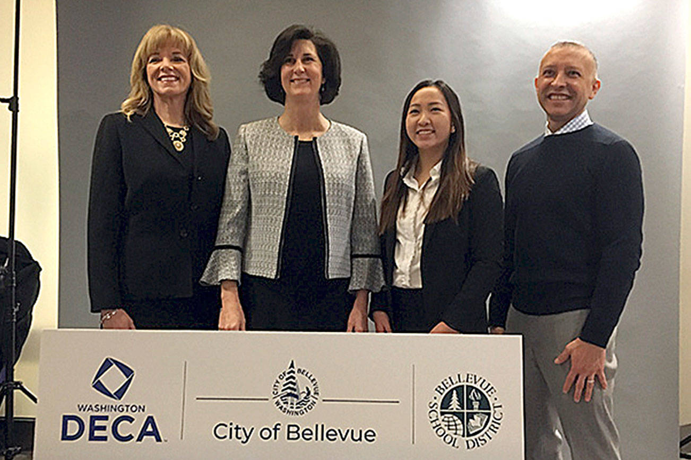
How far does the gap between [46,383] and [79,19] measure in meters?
1.60

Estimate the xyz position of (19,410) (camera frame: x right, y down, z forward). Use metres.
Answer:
(-1.39, 0.77, 3.27)

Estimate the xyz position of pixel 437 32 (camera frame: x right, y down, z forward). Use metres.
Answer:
(0.37, -0.80, 3.11)

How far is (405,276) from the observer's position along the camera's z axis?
2723 mm

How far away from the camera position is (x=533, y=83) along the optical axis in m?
3.07

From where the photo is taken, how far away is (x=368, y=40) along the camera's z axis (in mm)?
3105

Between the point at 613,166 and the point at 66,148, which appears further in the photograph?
the point at 66,148

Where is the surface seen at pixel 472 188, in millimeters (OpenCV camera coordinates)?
(445, -145, 2707)

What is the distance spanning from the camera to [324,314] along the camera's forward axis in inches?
107

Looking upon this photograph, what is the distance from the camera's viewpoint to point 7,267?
3.08 m

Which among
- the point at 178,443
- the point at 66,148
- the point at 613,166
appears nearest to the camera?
the point at 178,443

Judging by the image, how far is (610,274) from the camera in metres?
2.59

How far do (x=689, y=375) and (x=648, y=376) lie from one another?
177mm

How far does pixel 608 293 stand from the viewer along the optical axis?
2590mm

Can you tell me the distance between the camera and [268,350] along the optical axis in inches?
89.0

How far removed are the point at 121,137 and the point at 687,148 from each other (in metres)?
2.17

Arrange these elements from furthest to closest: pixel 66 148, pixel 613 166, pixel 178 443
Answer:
pixel 66 148
pixel 613 166
pixel 178 443

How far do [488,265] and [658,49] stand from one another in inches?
46.8

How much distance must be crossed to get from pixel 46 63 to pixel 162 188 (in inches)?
38.3

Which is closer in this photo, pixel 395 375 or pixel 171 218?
pixel 395 375

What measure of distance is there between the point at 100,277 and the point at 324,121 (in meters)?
0.96

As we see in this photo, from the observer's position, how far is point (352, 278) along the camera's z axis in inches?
108

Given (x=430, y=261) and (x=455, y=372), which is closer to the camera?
(x=455, y=372)
